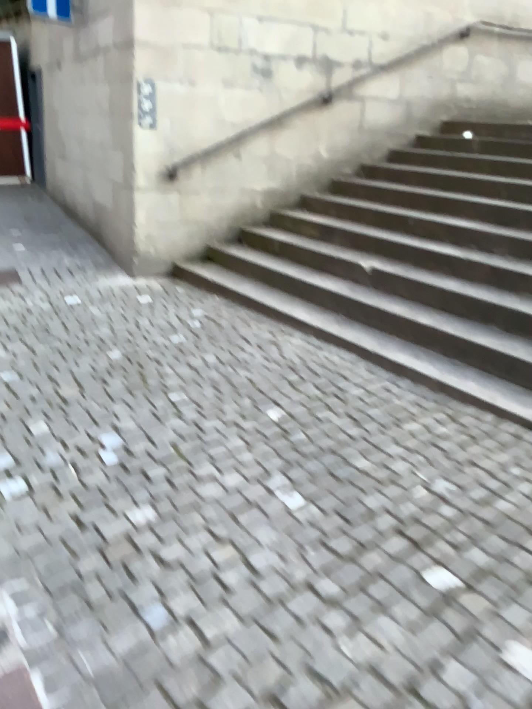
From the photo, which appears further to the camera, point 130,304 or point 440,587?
point 130,304

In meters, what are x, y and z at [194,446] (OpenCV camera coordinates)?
(-0.32, 0.44, 2.60)

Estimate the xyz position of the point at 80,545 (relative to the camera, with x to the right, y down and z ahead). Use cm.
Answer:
(-63, 68, 199)

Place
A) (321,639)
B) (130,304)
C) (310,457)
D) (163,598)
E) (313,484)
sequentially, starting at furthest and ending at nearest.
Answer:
(130,304) > (310,457) > (313,484) > (163,598) > (321,639)

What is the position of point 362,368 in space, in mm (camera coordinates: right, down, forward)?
(585, 129, 3484)

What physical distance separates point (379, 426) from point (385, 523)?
750mm

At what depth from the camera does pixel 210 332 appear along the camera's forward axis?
13.4 feet

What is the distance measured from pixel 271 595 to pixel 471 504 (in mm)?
912

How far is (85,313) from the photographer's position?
4.36m

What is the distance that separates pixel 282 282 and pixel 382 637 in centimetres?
324

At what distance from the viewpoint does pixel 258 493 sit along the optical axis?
228cm

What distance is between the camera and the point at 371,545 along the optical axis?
2010mm

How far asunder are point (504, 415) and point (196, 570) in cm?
181

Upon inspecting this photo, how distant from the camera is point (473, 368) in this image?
331cm

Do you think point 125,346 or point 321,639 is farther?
point 125,346

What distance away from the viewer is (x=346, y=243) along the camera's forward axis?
4.99 metres

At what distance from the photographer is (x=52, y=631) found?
1646mm

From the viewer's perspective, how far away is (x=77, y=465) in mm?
2434

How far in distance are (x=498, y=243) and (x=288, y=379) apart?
6.68 ft

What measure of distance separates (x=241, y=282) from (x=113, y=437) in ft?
7.72

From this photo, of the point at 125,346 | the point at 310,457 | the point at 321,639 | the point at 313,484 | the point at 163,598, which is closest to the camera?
the point at 321,639

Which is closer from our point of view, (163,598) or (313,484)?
(163,598)

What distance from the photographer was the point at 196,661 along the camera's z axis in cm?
160
